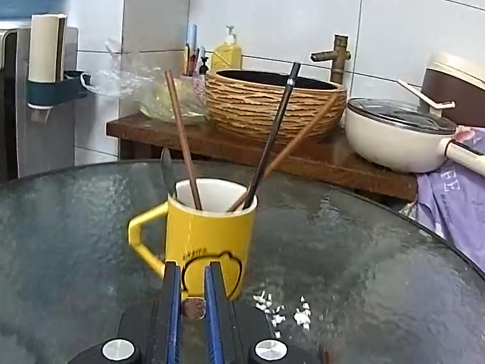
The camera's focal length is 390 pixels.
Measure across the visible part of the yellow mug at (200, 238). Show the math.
Physical span ≈ 11.9 cm
Opposite edges: (128, 227), (249, 246)
Span in pixels = sqrt((249 - 128)^2 + (246 - 227)^2) = 122 px
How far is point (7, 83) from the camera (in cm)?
88.6
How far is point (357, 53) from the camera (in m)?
1.138
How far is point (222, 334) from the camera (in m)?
0.087
